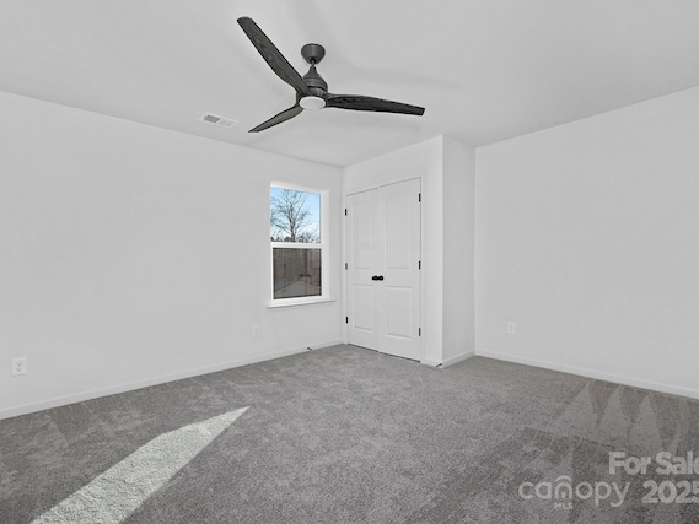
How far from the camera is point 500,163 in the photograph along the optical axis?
4143mm

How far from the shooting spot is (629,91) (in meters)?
2.94

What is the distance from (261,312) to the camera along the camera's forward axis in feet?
13.6

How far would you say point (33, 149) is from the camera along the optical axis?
2764 mm

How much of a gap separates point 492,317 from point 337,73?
323 centimetres

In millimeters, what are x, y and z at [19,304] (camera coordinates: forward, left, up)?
(2690, 2614, -340)

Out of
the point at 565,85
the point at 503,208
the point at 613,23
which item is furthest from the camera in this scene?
the point at 503,208

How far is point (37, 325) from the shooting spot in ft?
9.07

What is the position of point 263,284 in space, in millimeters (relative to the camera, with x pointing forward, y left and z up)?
(4178, 1045, -268)

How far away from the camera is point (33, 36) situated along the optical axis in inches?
81.1

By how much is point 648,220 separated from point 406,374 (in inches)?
103

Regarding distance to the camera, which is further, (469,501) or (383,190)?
(383,190)

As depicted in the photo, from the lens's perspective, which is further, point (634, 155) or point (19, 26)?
point (634, 155)

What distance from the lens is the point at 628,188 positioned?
3.25 meters

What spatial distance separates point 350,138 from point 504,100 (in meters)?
1.55

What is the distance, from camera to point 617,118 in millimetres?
3301

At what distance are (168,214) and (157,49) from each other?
1647 mm

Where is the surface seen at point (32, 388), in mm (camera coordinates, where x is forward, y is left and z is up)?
(2733, 2545, -1015)

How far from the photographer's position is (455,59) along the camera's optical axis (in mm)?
2400

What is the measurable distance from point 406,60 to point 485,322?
313 cm

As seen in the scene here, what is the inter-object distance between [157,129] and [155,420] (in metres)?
2.68

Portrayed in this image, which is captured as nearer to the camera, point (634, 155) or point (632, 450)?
point (632, 450)

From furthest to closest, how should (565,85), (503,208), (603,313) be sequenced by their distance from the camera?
(503,208) → (603,313) → (565,85)
